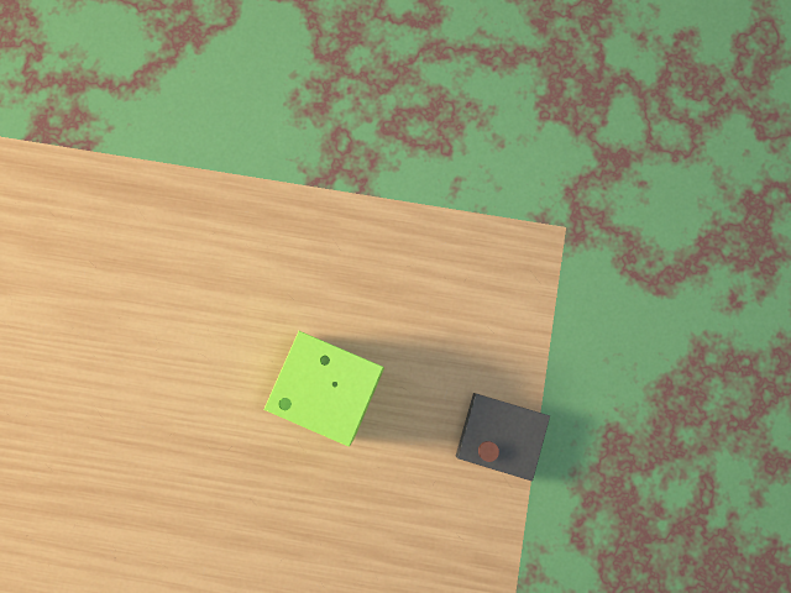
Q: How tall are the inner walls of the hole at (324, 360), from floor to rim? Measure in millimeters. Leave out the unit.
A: 10
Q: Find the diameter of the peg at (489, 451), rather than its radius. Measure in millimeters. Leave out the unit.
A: 16
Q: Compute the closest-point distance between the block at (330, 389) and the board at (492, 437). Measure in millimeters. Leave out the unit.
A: 80
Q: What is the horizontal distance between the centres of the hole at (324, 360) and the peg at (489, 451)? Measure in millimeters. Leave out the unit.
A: 152
